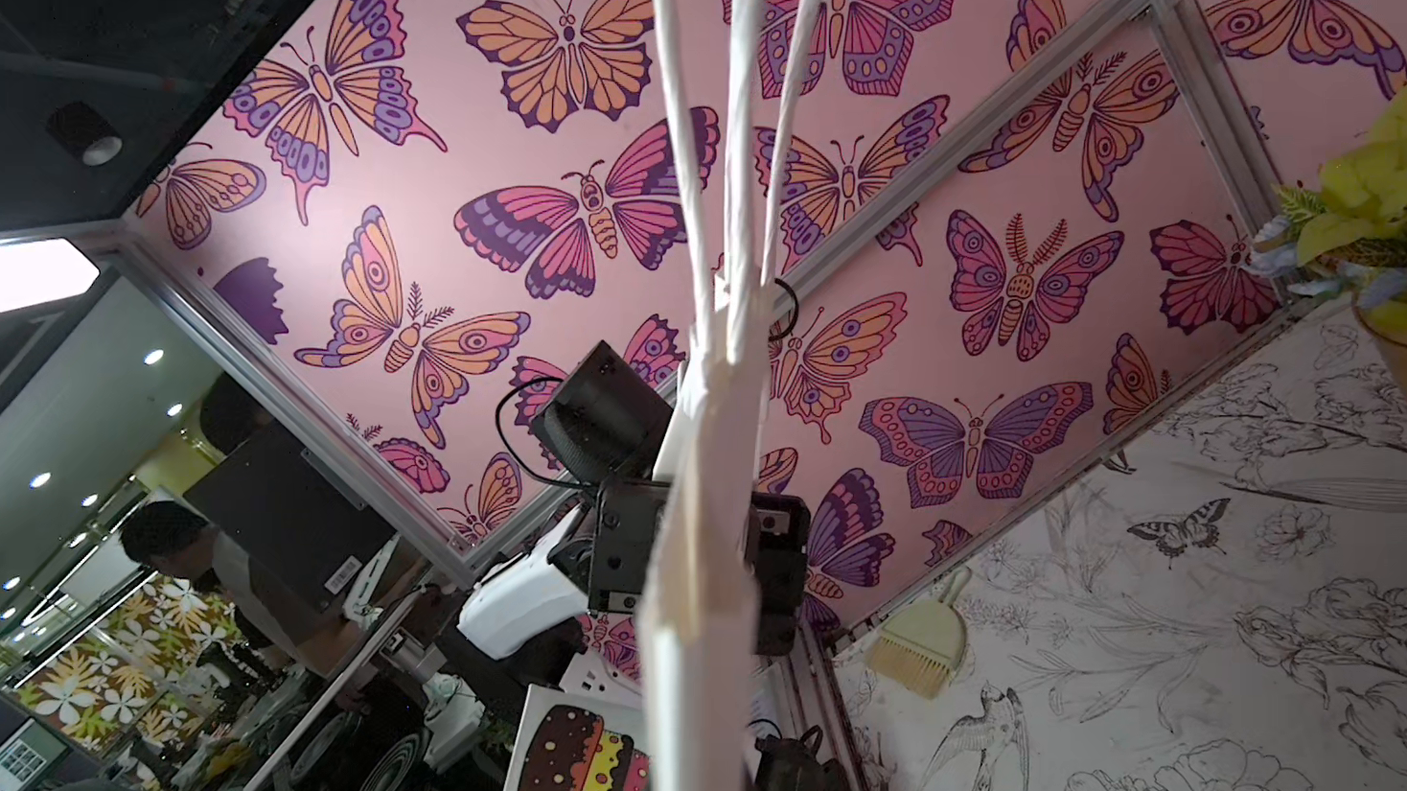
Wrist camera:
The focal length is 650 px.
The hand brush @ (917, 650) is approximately 8.5 cm in width.
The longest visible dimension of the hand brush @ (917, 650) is 15.6 cm.
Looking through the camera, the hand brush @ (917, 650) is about 76.2 cm away.
